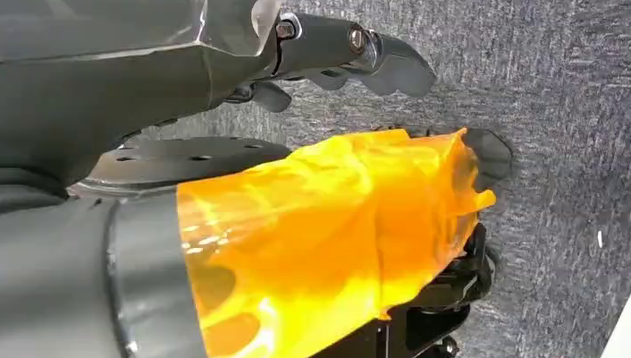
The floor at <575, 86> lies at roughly 448 mm from the camera.
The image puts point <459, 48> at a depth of 513 mm.
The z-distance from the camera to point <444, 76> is 532 mm.
